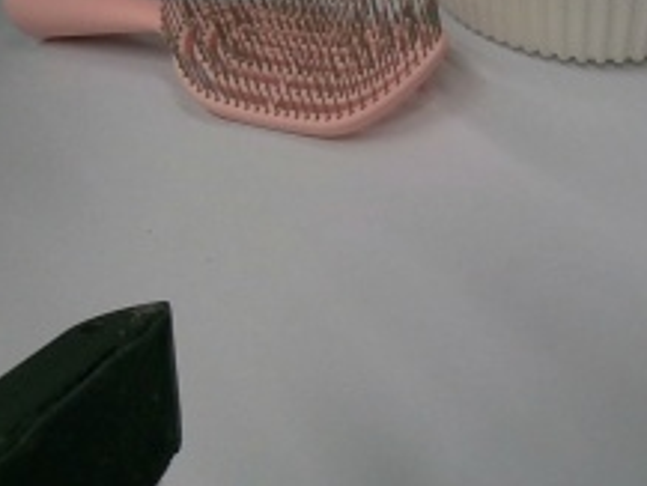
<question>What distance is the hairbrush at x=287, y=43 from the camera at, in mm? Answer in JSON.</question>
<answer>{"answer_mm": 274}</answer>
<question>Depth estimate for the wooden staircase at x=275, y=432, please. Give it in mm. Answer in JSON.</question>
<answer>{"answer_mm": null}</answer>
